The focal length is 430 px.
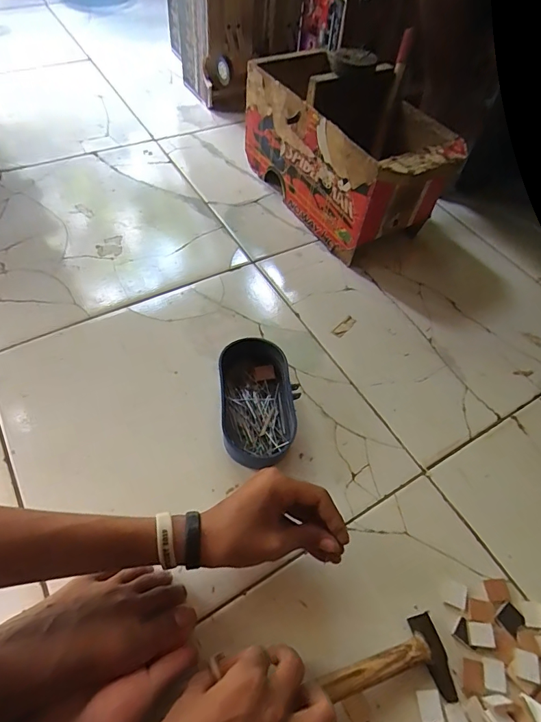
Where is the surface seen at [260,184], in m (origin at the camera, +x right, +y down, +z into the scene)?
(-0.018, -0.328, 0.790)

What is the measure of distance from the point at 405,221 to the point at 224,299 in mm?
315

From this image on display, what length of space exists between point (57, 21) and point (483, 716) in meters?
1.63

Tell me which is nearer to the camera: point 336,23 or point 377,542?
point 377,542

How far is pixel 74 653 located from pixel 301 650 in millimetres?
193

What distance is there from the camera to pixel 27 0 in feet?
3.96

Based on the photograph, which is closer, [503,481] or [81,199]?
[503,481]

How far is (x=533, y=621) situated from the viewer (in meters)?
0.41

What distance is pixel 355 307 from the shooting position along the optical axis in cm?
63.5

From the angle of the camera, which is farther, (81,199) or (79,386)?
(81,199)

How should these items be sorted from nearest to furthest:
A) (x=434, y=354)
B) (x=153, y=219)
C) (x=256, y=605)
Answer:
(x=256, y=605)
(x=434, y=354)
(x=153, y=219)

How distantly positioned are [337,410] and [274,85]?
0.52 metres

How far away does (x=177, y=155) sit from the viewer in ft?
2.75

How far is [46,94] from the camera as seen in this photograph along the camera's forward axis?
0.90 meters

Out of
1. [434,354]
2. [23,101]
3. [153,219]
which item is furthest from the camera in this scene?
[23,101]

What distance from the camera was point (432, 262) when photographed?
2.287 ft

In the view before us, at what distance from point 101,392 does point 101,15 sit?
1.23 m

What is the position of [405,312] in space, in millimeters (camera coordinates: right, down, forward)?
(203, -74, 642)

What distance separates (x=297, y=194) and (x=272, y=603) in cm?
61.2

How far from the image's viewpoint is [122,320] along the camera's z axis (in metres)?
0.58

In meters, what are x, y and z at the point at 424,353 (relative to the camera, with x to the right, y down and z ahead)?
(0.216, -0.010, 0.598)

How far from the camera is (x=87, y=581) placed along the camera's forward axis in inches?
15.12

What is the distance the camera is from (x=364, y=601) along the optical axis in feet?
1.36
